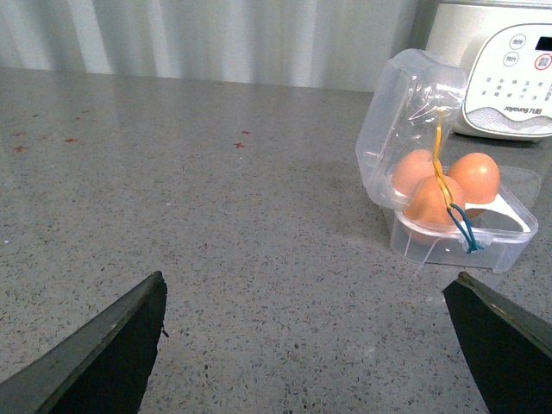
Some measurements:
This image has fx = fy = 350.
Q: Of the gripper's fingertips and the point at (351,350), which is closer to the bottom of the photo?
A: the point at (351,350)
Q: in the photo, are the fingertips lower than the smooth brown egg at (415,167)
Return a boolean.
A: true
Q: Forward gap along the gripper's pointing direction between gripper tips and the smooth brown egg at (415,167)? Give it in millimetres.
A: approx. 168 millimetres
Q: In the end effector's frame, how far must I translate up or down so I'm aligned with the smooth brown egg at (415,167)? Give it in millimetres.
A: down 33 millimetres
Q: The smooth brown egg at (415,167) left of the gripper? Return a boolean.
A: false
